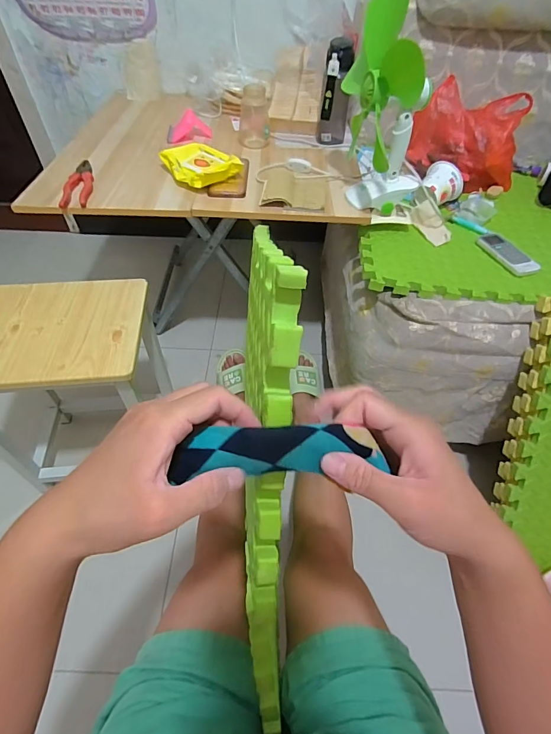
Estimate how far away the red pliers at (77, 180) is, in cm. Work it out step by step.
Opposite edges: (87, 159), (65, 210)
True span across the view ~ 11.4 cm
Span in the image = sqrt((87 - 65)**2 + (210 - 159)**2) = 56 px
Focal length ~ 390 px
Depth = focal length * true span / span in the image = 390 * 11.4 / 56 = 79.4 cm
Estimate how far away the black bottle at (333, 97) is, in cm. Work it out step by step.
Opposite edges: (343, 36), (329, 145)
True span across the view ~ 25.8 cm
Span in the image = sqrt((343 - 329)**2 + (145 - 36)**2) = 110 px
Depth = focal length * true span / span in the image = 390 * 25.8 / 110 = 91.5 cm
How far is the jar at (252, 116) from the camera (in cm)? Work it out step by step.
Opposite edges: (254, 82), (254, 149)
True span across the view ~ 15.9 cm
Span in the image = 149 - 82 = 67 px
Depth = focal length * true span / span in the image = 390 * 15.9 / 67 = 92.6 cm
